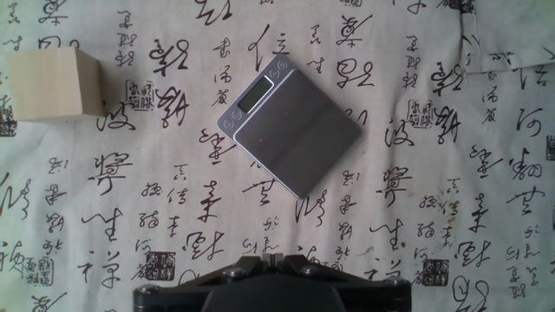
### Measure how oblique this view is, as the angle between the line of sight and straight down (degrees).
6 deg

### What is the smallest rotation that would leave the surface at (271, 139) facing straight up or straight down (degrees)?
2 deg

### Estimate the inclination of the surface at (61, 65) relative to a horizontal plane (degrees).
2 deg

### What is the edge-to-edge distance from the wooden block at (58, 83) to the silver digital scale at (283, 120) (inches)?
4.4 in

